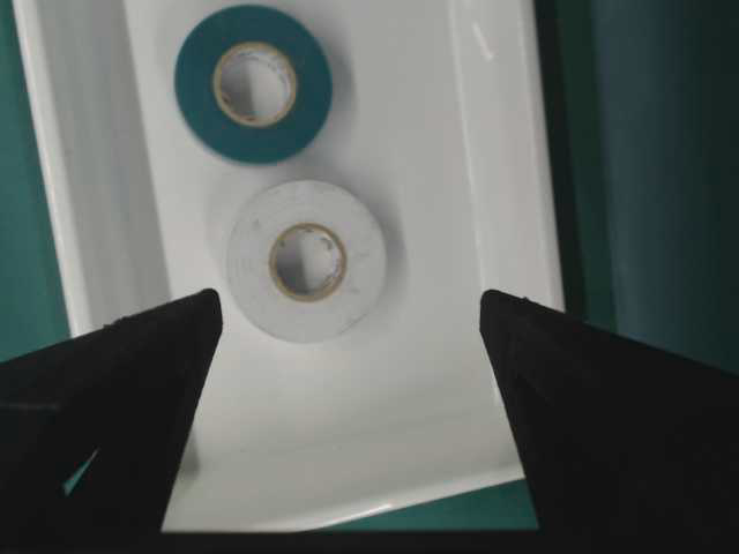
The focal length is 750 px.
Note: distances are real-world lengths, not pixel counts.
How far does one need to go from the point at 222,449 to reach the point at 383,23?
22.4cm

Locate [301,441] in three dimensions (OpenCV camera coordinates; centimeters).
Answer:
(-3.1, 7.6, 37.5)

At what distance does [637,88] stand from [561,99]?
4.4cm

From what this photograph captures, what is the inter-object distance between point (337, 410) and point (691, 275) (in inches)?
8.25

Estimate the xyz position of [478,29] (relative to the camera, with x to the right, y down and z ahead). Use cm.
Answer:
(5.7, -12.9, 37.0)

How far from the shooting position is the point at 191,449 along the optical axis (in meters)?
0.361

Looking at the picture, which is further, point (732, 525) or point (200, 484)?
point (200, 484)

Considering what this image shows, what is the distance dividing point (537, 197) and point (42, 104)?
0.221 meters

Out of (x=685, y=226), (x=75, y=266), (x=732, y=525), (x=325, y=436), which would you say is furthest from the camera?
(x=685, y=226)

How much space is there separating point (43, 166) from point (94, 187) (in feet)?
0.092

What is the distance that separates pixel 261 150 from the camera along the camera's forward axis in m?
0.347

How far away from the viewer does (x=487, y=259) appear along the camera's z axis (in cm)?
39.0

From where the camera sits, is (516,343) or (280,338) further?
(280,338)

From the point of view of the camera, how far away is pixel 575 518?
0.116m

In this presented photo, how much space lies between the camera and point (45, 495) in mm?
83

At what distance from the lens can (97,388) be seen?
0.096 m

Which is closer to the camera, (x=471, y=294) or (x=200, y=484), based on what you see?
(x=200, y=484)

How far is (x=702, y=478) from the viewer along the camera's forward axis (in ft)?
0.259

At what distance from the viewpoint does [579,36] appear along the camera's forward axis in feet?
1.285

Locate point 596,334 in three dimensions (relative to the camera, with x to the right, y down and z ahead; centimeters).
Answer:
(3.7, 0.7, 11.9)

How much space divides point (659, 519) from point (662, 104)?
14.45 inches

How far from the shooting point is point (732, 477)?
0.079 meters

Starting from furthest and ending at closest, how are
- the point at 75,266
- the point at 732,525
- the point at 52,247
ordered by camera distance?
the point at 52,247, the point at 75,266, the point at 732,525
